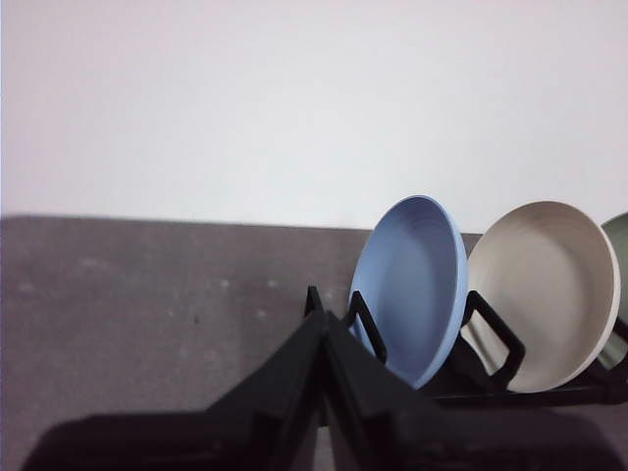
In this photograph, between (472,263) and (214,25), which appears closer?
(472,263)

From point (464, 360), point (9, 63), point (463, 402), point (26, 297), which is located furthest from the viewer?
point (9, 63)

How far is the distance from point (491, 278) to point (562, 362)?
0.436 feet

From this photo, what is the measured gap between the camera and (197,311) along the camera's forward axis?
55.2 centimetres

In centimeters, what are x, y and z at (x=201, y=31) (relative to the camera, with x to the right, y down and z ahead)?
(-17.4, -29.8, 65.3)

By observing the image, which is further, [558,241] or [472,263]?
[472,263]

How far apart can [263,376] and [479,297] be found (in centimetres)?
46.2

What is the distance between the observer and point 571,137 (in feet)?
2.614

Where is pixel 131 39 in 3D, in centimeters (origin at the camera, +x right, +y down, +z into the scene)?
(-27.3, -28.3, 64.6)

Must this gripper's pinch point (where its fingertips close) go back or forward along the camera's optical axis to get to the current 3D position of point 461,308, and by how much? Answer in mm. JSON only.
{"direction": "forward", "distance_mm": 227}

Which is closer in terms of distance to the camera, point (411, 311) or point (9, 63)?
point (411, 311)

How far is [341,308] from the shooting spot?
1.953 feet

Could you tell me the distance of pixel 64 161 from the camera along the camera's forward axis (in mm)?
709

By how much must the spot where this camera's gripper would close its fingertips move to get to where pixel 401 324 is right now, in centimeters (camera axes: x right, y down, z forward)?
(8.2, 6.1, 33.4)

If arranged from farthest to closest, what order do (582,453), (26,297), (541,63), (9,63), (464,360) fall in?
(541,63) > (9,63) > (26,297) > (464,360) > (582,453)

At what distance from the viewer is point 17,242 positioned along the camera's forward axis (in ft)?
2.133

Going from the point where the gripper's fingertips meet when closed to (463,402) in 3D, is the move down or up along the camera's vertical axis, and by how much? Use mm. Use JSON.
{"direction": "down", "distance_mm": 137}

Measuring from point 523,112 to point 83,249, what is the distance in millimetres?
738

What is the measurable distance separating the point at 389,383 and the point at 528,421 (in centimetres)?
3.5

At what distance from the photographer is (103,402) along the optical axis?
413mm

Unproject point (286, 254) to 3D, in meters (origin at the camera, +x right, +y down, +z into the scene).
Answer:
(-0.056, 0.030, 0.708)

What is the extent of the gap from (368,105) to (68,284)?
511 millimetres

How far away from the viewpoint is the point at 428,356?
15.32 inches

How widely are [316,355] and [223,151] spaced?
669 millimetres

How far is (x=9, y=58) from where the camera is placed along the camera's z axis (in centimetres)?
63.6

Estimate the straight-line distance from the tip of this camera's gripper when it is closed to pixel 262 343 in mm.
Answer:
406

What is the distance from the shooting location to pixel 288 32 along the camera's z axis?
2.193 ft
